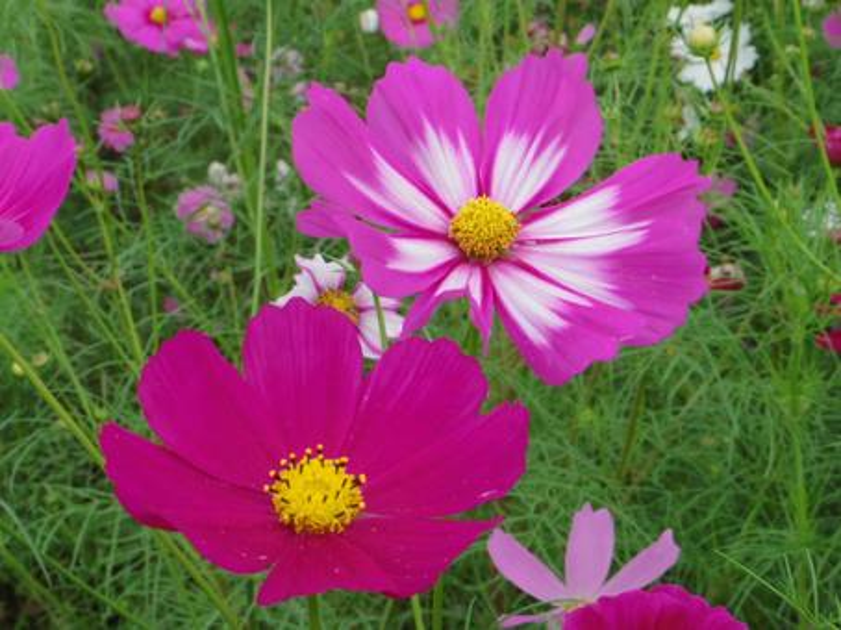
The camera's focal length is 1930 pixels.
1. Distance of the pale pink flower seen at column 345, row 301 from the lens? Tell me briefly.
0.441 m, roughly.
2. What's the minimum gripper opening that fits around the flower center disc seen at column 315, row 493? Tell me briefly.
It measures about 0.017 m.
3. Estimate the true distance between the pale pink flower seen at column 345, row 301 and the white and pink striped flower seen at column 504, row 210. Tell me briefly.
That's roughly 0.077 m.
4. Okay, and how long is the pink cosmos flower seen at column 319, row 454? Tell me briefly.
Around 0.073 m, longest side.
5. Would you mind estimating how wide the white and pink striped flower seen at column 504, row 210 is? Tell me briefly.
Best guess: 0.085 m.
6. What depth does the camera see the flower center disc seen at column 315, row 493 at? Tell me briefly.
Roughly 0.329 m.
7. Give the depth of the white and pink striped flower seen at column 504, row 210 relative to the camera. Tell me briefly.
Roughly 0.374 m from the viewpoint.
